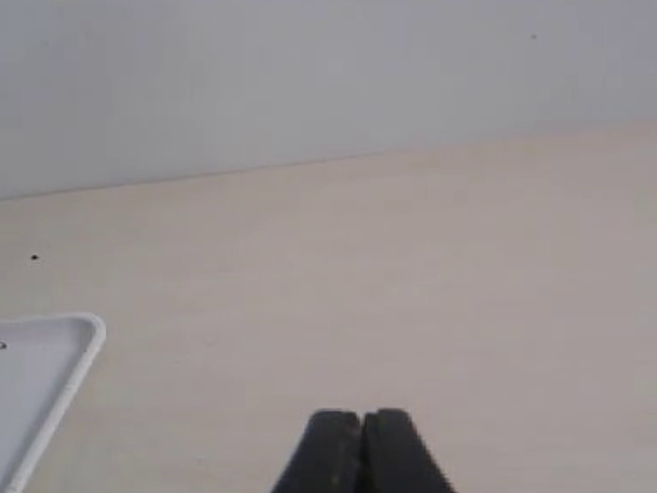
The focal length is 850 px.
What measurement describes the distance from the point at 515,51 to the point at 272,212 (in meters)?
0.217

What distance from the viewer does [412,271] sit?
52.5 centimetres

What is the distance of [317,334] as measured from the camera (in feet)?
1.587

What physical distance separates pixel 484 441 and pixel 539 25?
13.88 inches

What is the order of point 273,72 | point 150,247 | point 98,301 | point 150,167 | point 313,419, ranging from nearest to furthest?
point 313,419, point 98,301, point 150,247, point 273,72, point 150,167

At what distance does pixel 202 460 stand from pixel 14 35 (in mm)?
397

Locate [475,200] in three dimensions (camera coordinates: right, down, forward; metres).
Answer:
(0.102, -0.032, 0.593)

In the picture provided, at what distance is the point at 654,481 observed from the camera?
0.351 m

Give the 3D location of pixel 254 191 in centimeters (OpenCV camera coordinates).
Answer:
(-5.7, -4.2, 65.9)

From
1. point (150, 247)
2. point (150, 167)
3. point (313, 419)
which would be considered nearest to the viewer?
point (313, 419)

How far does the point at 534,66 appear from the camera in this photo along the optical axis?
0.639 m

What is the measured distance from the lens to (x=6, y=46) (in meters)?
0.657

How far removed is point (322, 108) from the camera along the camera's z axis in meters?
0.668

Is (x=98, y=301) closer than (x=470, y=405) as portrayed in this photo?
No

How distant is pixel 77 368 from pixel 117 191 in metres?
0.243

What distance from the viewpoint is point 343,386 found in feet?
1.439

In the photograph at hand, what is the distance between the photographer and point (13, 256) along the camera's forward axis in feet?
2.038

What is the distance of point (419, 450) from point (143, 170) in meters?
0.636

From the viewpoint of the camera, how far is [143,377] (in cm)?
47.4

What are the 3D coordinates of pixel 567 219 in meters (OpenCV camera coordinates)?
(0.154, -0.017, 0.550)

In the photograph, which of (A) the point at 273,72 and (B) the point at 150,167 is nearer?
(A) the point at 273,72

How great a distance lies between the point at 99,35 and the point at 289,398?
0.350 meters

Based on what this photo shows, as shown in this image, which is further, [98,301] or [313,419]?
[98,301]
